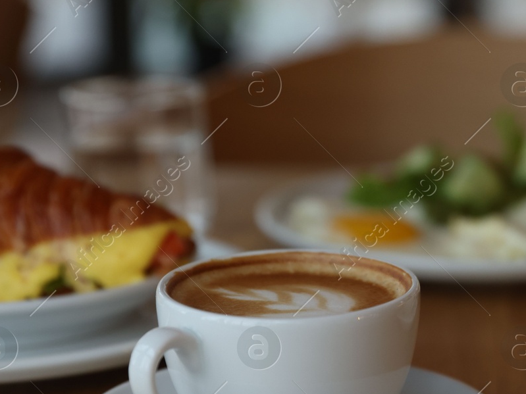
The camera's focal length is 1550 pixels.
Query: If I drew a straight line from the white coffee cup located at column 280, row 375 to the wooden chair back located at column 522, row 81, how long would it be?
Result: 0.698 m.
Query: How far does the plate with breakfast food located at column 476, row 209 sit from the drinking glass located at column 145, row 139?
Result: 0.200 m.
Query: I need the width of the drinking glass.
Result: 0.081 m.
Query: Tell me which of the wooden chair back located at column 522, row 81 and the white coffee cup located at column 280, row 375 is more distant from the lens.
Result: The wooden chair back.
